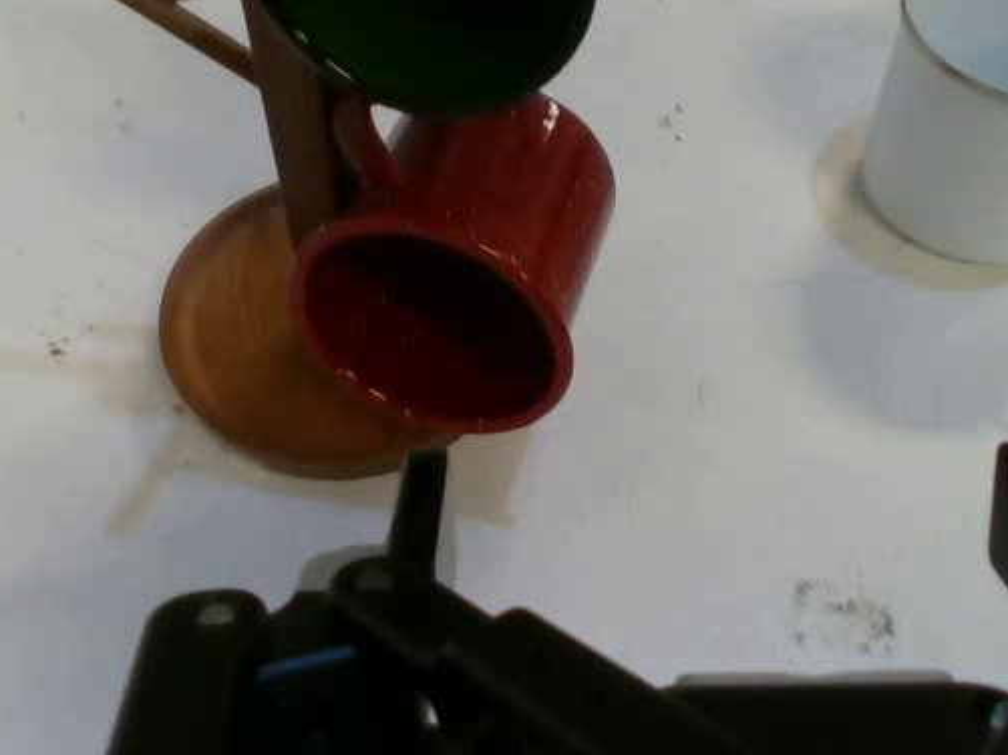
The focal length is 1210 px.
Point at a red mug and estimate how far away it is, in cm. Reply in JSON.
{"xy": [435, 296], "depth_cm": 46.1}
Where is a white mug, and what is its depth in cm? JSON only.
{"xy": [1006, 115], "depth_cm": 45.3}
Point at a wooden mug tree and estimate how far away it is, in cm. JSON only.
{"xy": [242, 371], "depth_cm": 47.9}
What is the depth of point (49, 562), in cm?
44.5
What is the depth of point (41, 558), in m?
0.446
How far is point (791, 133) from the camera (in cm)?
57.6
